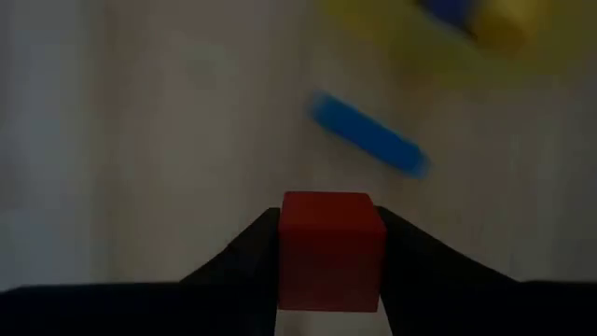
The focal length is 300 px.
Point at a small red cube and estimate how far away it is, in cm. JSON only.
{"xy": [328, 245], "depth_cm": 8.3}
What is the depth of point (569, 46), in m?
0.16
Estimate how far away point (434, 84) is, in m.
0.17
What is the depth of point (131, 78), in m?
0.19
